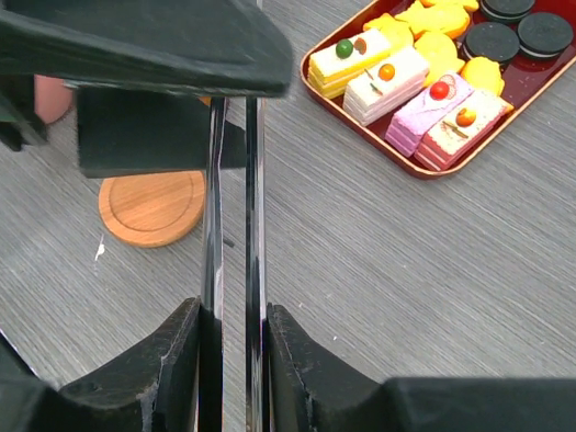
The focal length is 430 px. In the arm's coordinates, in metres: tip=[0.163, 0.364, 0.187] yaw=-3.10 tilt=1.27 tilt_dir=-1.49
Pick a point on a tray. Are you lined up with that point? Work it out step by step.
Tray: pixel (528, 77)
Where the gripper would land if it went straight down: (232, 314)
Gap right in the picture ≈ 0.237 m
Gap up in the picture ≈ 0.253 m
Picture right, in the arm's axes = (cos(yaw), sin(yaw)) = (cos(-3.10), sin(-3.10)) = (-0.999, -0.042)
Picture up, in the arm's axes = (-sin(yaw), cos(yaw)) = (0.042, -0.999)
Move = gap right × picture right + gap up × picture up = 0.237 × (-0.999, -0.042) + 0.253 × (0.042, -0.999) = (-0.226, -0.263) m
New position = tip + move = (0.163, 0.364) + (-0.226, -0.263) = (-0.063, 0.101) m
Length of the move = √((-0.226)² + (-0.263)²) = 0.347 m
Lined up (within 0.02 m)? 0.347 ≥ 0.02, so no
